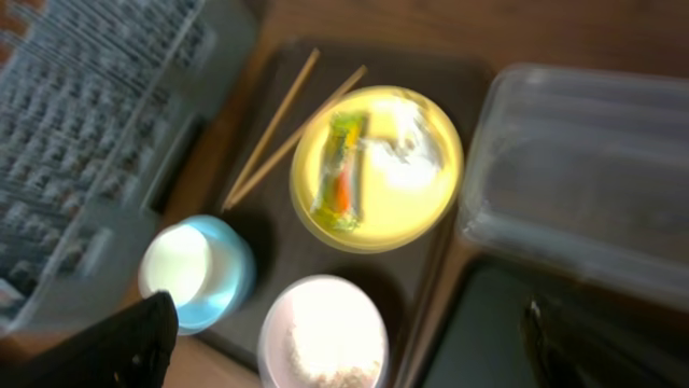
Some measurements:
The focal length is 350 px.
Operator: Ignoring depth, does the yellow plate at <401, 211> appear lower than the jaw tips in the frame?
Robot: No
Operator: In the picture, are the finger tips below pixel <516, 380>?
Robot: No
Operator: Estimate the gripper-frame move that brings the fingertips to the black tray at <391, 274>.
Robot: Right by 5.1 centimetres, down by 16.0 centimetres, forward by 22.7 centimetres
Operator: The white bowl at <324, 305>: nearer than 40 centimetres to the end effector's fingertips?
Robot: Yes
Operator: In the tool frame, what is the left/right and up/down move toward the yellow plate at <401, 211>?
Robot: Right by 6.3 centimetres, down by 10.6 centimetres
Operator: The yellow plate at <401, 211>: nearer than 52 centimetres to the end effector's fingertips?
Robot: Yes
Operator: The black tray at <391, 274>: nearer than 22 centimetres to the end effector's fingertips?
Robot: No
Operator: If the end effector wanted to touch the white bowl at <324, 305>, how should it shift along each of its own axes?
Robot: Left by 1.9 centimetres, down by 18.8 centimetres, forward by 21.2 centimetres
